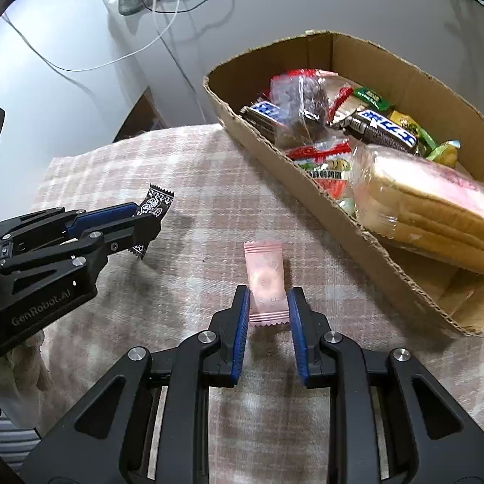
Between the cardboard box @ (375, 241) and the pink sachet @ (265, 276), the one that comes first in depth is the cardboard box.
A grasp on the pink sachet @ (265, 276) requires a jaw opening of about 2 cm.
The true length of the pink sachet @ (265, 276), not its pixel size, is 5 cm.
